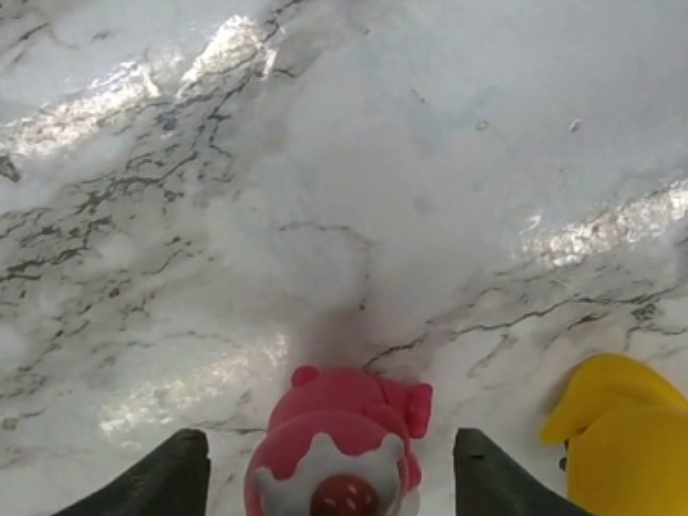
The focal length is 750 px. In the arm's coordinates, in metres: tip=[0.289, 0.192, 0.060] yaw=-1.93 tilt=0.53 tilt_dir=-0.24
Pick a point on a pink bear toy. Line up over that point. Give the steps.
Pink bear toy: pixel (331, 475)
Where the gripper would land: (330, 449)
Error right in the picture ≈ 0.001 m
Error up in the picture ≈ -0.001 m
Picture right, in the arm's axes = (cos(yaw), sin(yaw)) = (cos(-1.93), sin(-1.93)) = (-0.352, -0.936)
Picture up, in the arm's axes = (-sin(yaw), cos(yaw)) = (0.936, -0.352)
Move = error right * picture right + error up * picture up = 0.001 * (-0.352, -0.936) + (-0.001) * (0.936, -0.352) = (-0.001, -0.001) m
New position = tip + move = (0.289, 0.192) + (-0.001, -0.001) = (0.288, 0.191) m
Length of the move = sqrt((-0.001)^2 + (-0.001)^2) = 0.001 m
Lined up already (within 0.02 m)? 0.001 < 0.02, so yes
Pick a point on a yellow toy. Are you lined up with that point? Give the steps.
Yellow toy: pixel (651, 469)
Where the gripper would land: (330, 449)
Error right in the picture ≈ 0.065 m
Error up in the picture ≈ -0.005 m
Picture right, in the arm's axes = (cos(yaw), sin(yaw)) = (cos(-1.93), sin(-1.93)) = (-0.352, -0.936)
Picture up, in the arm's axes = (-sin(yaw), cos(yaw)) = (0.936, -0.352)
Move = error right * picture right + error up * picture up = 0.065 * (-0.352, -0.936) + (-0.005) * (0.936, -0.352) = (-0.028, -0.059) m
New position = tip + move = (0.289, 0.192) + (-0.028, -0.059) = (0.261, 0.133) m
Length of the move = sqrt((-0.028)^2 + (-0.059)^2) = 0.065 m
Lined up (within 0.02 m)? 0.065 >= 0.02, so no
